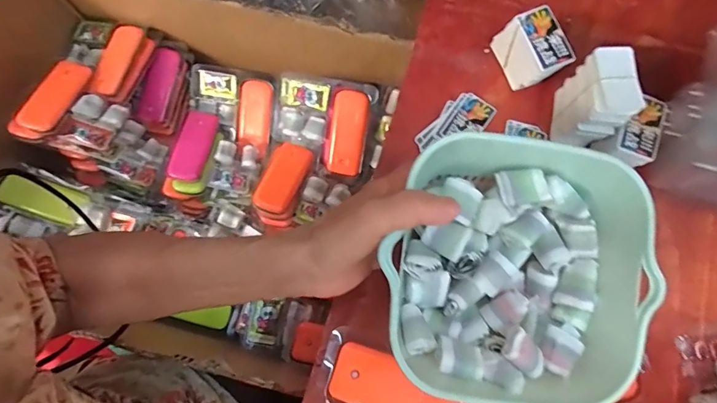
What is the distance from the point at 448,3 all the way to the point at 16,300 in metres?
0.409

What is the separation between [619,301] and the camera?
0.943 feet

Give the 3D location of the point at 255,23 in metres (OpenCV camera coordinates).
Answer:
(-0.123, -0.214, 0.519)

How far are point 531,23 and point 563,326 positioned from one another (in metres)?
0.239

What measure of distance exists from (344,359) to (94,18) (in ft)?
1.906

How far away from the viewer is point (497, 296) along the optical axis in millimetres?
310

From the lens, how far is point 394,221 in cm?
24.1

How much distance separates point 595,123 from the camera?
1.136 ft

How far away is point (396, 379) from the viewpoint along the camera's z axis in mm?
332

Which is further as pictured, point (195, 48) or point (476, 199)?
point (195, 48)

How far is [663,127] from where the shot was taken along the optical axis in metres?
0.344

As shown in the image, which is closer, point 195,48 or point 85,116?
point 85,116

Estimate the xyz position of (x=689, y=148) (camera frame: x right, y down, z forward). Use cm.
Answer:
(26.9, -4.3, 34.5)

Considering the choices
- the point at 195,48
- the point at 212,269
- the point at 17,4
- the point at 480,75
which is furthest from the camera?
the point at 195,48

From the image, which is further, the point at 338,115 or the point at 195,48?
the point at 195,48

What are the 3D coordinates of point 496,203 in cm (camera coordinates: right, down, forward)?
(9.4, 0.1, 29.1)

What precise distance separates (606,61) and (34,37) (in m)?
0.623

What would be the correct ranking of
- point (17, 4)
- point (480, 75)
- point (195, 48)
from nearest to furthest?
point (480, 75) → point (17, 4) → point (195, 48)

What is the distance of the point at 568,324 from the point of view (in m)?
0.294

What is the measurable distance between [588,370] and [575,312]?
3.7 cm

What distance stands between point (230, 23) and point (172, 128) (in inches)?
7.65

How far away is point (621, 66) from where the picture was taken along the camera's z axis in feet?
1.092

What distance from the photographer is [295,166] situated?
550mm
